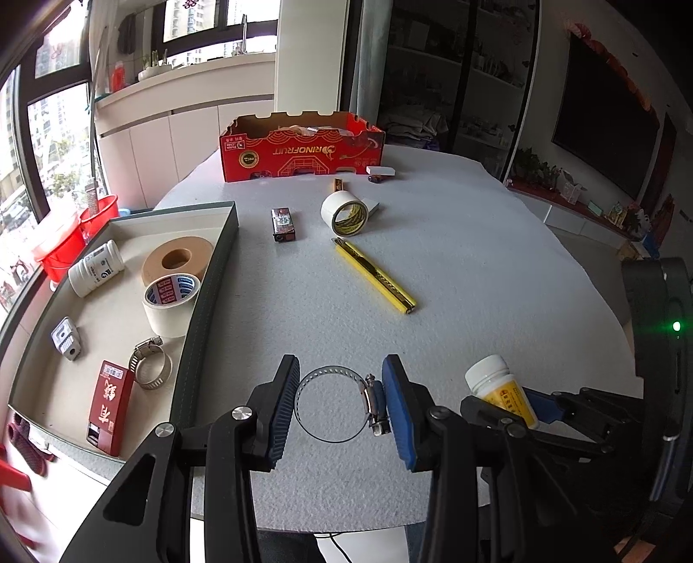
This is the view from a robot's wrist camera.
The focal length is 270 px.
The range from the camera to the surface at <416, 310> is 237mm.
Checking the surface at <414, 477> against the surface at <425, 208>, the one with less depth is the surface at <414, 477>.
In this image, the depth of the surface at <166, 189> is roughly 1179mm.
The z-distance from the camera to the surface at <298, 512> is 117mm.
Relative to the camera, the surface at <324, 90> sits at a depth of 815mm.
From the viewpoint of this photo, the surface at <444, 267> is 285mm away.
